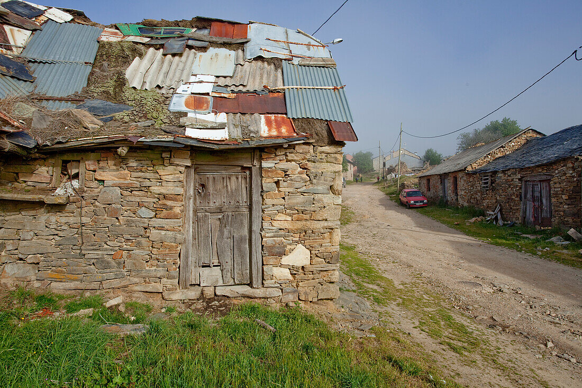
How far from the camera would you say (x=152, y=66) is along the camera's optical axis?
5961 millimetres

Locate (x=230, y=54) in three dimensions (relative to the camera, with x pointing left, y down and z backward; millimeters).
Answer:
(1472, -3393, -6473)

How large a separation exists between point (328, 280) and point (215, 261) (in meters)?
2.19

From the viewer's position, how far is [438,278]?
715cm

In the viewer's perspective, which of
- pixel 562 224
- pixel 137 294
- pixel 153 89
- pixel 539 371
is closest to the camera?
pixel 539 371

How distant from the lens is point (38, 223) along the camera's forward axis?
4.51 m

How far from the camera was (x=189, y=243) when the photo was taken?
16.1 feet

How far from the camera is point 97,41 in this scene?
629 cm

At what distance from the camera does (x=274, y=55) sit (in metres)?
6.47

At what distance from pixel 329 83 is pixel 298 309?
188 inches

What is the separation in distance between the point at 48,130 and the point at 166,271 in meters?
3.09

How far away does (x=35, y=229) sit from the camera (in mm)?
4504

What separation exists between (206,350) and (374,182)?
39.3 meters

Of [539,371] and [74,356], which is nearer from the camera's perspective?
[74,356]

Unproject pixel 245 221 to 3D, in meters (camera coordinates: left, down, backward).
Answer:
(0.88, 0.54, -5.19)

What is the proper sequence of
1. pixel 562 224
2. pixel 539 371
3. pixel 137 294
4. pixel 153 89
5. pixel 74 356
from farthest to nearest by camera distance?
pixel 562 224
pixel 153 89
pixel 137 294
pixel 539 371
pixel 74 356

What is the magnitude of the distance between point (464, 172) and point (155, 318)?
19.5 m

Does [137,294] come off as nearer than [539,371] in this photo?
No

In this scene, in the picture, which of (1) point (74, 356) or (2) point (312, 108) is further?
(2) point (312, 108)

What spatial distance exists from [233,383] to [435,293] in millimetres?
5283

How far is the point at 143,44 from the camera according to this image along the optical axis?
21.2 ft

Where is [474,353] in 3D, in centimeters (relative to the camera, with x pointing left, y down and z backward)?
(-276, 240, -402)

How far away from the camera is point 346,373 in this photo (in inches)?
124
